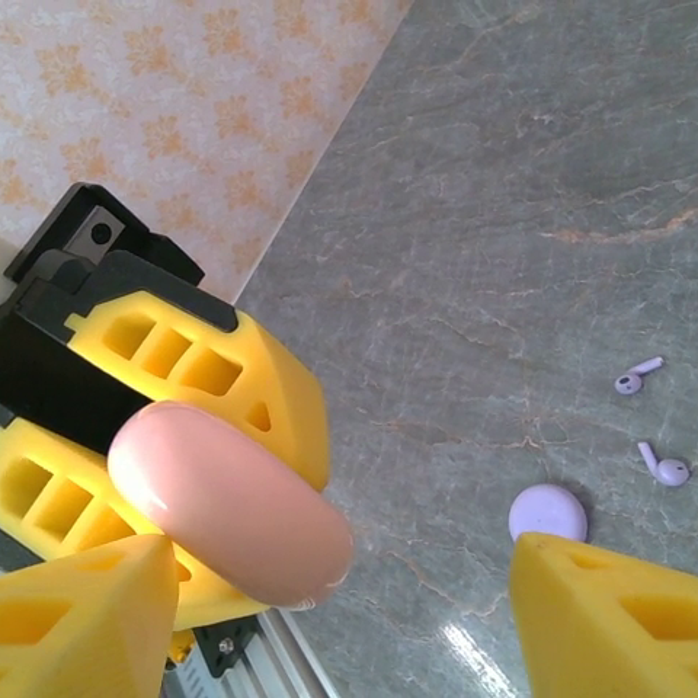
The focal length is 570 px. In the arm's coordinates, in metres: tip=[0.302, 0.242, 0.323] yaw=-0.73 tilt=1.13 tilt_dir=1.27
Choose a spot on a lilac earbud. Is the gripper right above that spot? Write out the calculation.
Lilac earbud: at (671, 471)
Where the gripper would land: (344, 558)
Offset right in the picture ≈ -0.007 m (measured parallel to the ground, though from here the point appears right of the landing spot)
Offset up in the picture ≈ 0.081 m
Picture right, in the arm's axes = (cos(yaw), sin(yaw)) = (cos(-0.73), sin(-0.73)) = (0.745, -0.667)
Picture up, in the arm's axes = (-sin(yaw), cos(yaw)) = (0.667, 0.745)
Move = offset right · picture right + offset up · picture up = -0.007 · (0.745, -0.667) + 0.081 · (0.667, 0.745) = (0.049, 0.065) m
New position = tip + move = (0.302, 0.242) + (0.049, 0.065) = (0.351, 0.307) m
Distance to move = √(0.049² + 0.065²) = 0.081 m
Lined up (within 0.02 m)? 0.081 ≥ 0.02, so no
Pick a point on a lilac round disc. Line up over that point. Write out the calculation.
Lilac round disc: at (544, 508)
Where the gripper would land: (344, 558)
Offset right in the picture ≈ -0.083 m (measured parallel to the ground, though from here the point appears right of the landing spot)
Offset up in the picture ≈ 0.072 m
Picture right, in the arm's axes = (cos(yaw), sin(yaw)) = (cos(-0.73), sin(-0.73)) = (0.745, -0.667)
Picture up, in the arm's axes = (-sin(yaw), cos(yaw)) = (0.667, 0.745)
Move = offset right · picture right + offset up · picture up = -0.083 · (0.745, -0.667) + 0.072 · (0.667, 0.745) = (-0.014, 0.109) m
New position = tip + move = (0.302, 0.242) + (-0.014, 0.109) = (0.288, 0.351) m
Distance to move = √((-0.014)² + 0.109²) = 0.110 m
Lined up before moving (within 0.02 m)? 0.110 ≥ 0.02, so no
